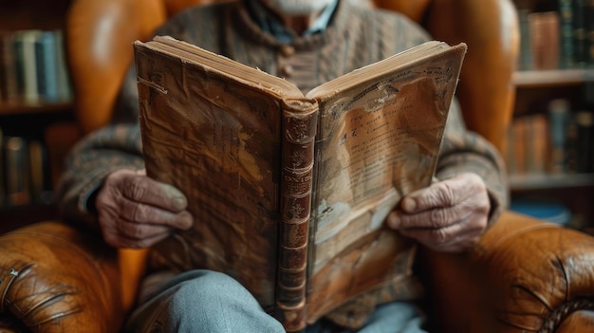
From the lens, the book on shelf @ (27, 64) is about 2.7m away.
